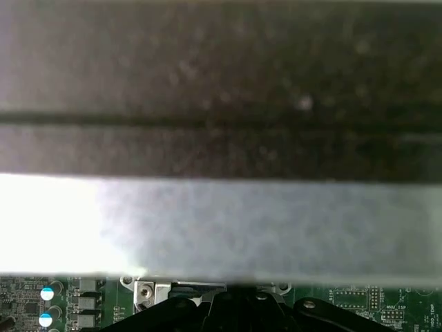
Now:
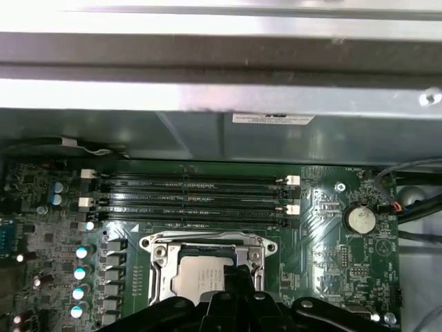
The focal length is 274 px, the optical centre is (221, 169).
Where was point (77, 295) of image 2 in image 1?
out of view
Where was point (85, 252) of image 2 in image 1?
[52, 293]
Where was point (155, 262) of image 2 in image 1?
[139, 304]
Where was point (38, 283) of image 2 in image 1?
out of view
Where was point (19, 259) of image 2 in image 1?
out of view
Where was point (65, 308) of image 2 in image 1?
out of view
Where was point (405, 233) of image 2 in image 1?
out of view
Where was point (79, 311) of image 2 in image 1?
out of view
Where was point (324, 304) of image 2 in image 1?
on the gripper
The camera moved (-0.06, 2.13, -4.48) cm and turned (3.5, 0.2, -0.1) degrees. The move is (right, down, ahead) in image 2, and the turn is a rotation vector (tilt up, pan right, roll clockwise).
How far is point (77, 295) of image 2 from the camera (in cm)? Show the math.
Same point in image 1: out of view, so can't triangulate
Depth by eye ~ 19.3 cm
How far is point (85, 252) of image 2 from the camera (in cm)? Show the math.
Same point in image 1: (52, 293)
Lens distortion: small
Without the rotation = (52, 293) rotated by (-3.5, -0.2, 0.1) degrees = (45, 314)
Disparity in y = 314 - 252 = 62 px
Pixels from centre = 314 - 169 = 145 px
Depth = (focal length * move down - pixels from centre * move ahead) / disparity = (274 * 2.13 - 145 * (-4.48)) / 62 = (583.62 - (-649.6)) / 62 = 1233.22 / 62 = 19.9 cm
